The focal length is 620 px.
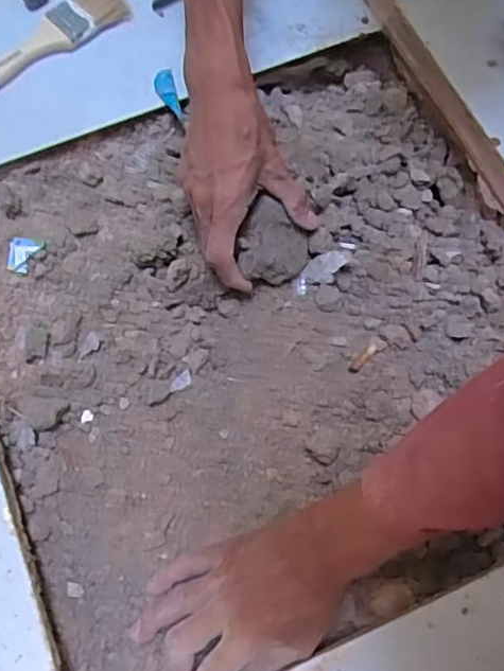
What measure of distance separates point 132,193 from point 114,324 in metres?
0.145

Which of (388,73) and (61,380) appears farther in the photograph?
(388,73)

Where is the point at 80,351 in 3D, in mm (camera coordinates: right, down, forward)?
(-156, 15, 559)

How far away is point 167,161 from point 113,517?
0.350 m

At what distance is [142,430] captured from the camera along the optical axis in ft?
1.761

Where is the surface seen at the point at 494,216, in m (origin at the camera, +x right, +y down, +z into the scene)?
(0.229, -0.112, 0.584)

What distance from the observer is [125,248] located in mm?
597

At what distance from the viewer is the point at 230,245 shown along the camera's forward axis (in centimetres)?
52.7

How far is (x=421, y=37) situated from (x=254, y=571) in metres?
0.510

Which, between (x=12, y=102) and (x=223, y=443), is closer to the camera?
(x=223, y=443)

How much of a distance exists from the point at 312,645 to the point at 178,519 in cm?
14.5

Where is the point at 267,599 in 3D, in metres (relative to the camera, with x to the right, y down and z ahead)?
(0.011, 0.185, 0.427)

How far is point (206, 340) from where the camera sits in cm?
56.7

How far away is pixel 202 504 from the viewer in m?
0.512

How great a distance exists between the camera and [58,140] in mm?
616

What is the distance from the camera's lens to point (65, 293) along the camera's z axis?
578 mm

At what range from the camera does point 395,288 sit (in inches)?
22.51

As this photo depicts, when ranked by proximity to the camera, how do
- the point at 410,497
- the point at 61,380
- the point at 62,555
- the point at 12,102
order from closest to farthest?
the point at 410,497 < the point at 62,555 < the point at 61,380 < the point at 12,102

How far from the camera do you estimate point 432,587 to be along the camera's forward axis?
484 mm

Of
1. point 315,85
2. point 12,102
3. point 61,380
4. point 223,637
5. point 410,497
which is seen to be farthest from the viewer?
point 315,85

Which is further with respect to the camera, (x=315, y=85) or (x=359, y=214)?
(x=315, y=85)

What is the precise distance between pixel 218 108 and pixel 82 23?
0.798 ft

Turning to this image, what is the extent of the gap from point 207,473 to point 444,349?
0.778 feet
